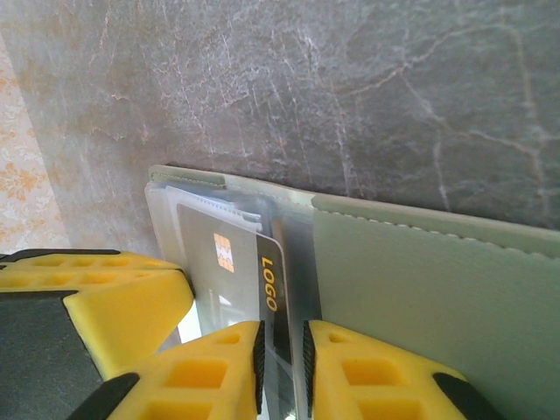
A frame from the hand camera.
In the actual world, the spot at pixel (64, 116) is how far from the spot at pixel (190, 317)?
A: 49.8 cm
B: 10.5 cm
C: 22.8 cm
C
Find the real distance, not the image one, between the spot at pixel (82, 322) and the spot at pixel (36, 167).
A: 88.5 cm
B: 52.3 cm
B
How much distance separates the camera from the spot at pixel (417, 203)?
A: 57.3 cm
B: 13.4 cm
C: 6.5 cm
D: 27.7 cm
C
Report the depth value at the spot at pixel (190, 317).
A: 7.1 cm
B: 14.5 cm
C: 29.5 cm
B
